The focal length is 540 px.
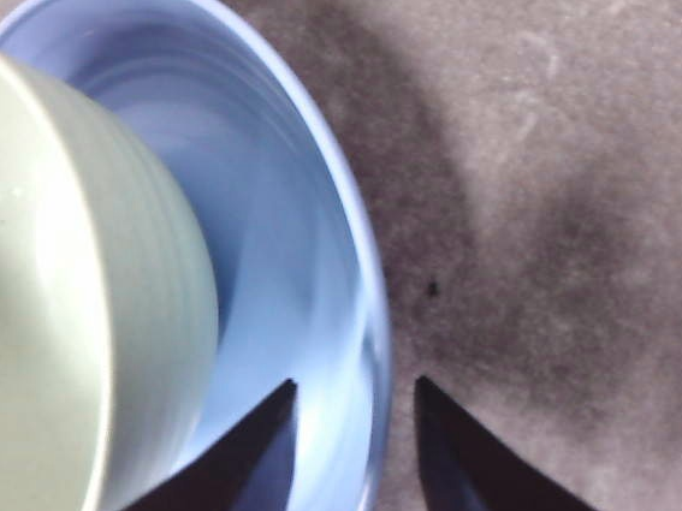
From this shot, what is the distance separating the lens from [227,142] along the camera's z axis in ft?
0.502

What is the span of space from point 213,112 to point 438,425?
0.106 m

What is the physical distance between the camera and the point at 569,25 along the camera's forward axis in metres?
0.114

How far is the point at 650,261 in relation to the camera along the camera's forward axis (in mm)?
108

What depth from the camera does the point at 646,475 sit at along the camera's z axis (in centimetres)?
11.0

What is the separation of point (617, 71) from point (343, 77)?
6.5cm

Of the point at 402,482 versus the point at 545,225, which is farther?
the point at 402,482

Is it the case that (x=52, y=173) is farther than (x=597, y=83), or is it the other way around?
(x=52, y=173)

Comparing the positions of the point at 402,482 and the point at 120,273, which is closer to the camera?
the point at 120,273

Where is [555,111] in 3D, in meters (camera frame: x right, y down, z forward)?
(0.046, -0.031, 0.116)

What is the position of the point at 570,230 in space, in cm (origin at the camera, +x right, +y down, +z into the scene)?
(4.9, -0.5, 11.6)

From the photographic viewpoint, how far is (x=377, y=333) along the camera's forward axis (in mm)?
109

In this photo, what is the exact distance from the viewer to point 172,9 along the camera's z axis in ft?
0.459

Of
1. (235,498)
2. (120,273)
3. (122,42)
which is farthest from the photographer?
(122,42)

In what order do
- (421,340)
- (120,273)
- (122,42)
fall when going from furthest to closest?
(122,42) → (421,340) → (120,273)

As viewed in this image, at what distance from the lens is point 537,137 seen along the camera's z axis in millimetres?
119

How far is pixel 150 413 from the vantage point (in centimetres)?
10.9

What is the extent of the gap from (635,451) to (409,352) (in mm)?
53

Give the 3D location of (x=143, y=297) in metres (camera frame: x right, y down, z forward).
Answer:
(-0.038, 0.008, 0.107)

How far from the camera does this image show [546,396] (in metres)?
0.120

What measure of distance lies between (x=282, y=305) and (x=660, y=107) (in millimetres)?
99

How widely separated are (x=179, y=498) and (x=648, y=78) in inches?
4.43

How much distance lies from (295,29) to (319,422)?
0.106 meters
